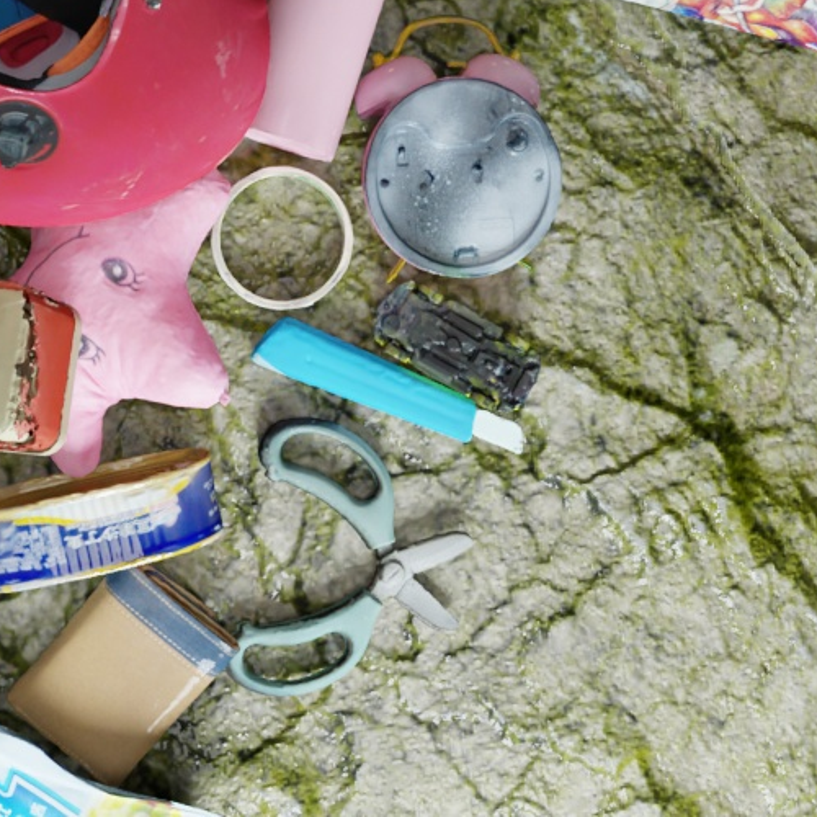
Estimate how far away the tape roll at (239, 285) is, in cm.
90.5
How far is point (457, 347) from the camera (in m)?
0.89
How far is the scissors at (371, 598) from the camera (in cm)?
90.8
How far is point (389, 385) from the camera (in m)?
0.90
